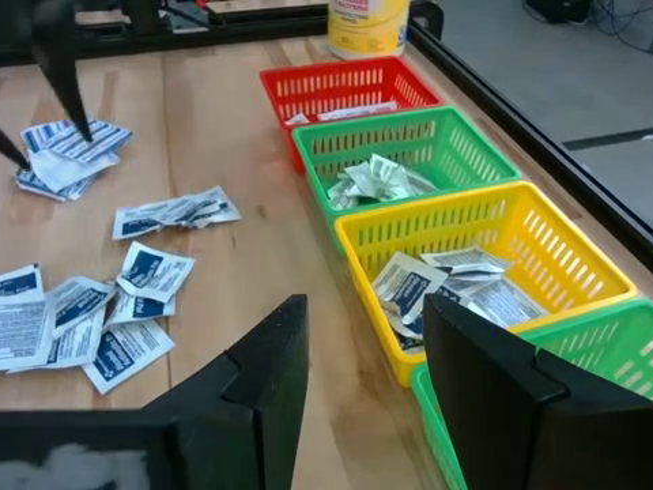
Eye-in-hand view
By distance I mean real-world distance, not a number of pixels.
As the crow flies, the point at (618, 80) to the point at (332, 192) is 112.7 in.
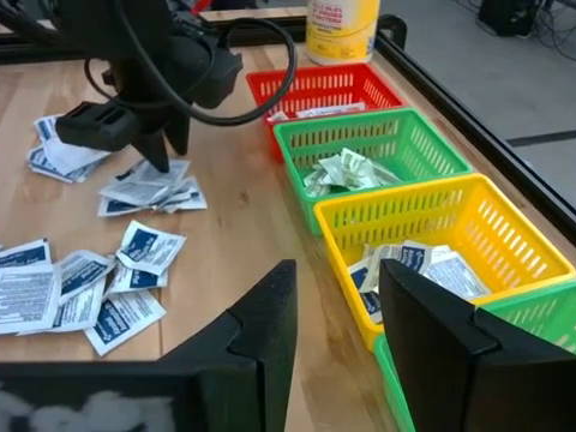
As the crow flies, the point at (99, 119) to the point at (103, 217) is 3.7 in.
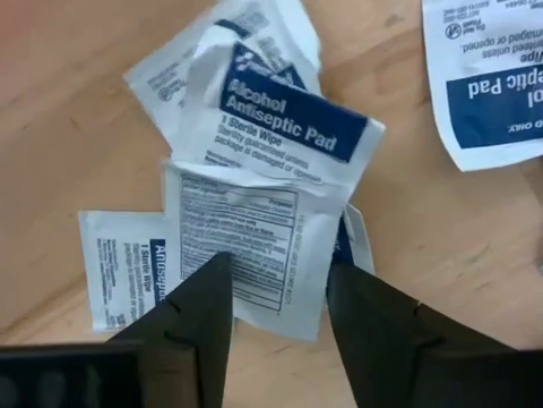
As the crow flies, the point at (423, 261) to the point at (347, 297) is 1.5 in.
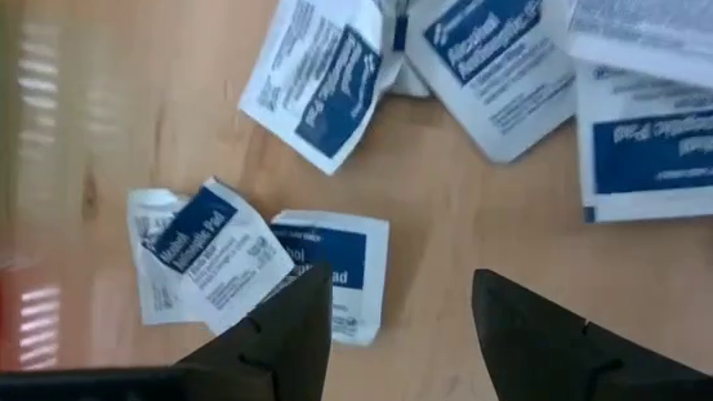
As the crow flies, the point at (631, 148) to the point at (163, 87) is 5.9 in.
